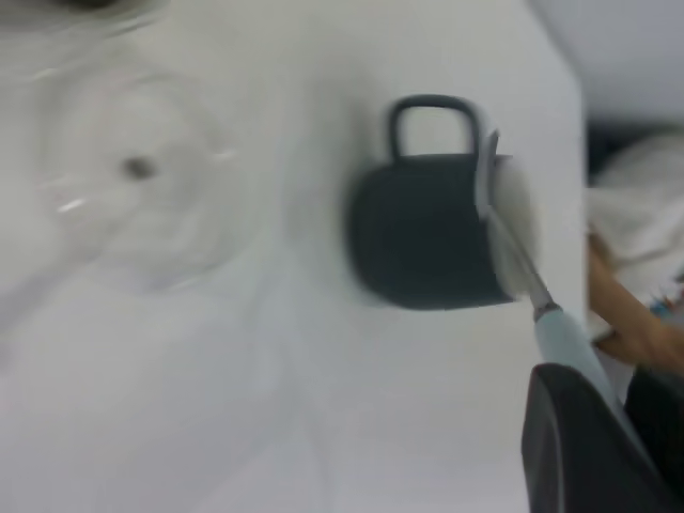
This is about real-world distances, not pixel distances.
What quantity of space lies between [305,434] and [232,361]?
0.226 feet

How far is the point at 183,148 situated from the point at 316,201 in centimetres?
9.6

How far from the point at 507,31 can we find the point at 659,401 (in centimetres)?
58.0

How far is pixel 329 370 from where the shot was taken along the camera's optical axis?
358 mm

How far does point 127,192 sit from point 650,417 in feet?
0.663

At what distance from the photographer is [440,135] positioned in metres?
0.490

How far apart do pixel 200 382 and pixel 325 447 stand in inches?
4.04

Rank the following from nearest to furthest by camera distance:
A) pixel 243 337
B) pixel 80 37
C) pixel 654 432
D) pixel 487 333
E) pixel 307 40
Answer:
pixel 654 432 < pixel 80 37 < pixel 243 337 < pixel 307 40 < pixel 487 333

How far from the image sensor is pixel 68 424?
0.227 metres

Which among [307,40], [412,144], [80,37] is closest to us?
[80,37]

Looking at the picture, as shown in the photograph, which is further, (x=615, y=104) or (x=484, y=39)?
(x=615, y=104)

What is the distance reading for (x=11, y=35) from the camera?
0.214 m

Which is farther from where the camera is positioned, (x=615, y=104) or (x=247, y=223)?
(x=615, y=104)

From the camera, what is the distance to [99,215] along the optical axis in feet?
0.785

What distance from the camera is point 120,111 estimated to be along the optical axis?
24.8 centimetres

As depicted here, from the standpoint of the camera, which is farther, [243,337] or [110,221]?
[243,337]

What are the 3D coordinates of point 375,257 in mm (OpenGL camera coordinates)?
(15, 4, -363)

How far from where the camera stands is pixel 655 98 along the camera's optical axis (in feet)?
3.107

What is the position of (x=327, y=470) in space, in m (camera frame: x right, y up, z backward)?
(-0.012, -0.112, -0.355)

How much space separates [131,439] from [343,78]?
23.2 cm

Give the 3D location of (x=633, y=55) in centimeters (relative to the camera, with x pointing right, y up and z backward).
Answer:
(36.3, 26.8, -84.6)

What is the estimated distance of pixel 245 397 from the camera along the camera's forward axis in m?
0.301

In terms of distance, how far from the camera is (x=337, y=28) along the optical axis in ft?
1.237
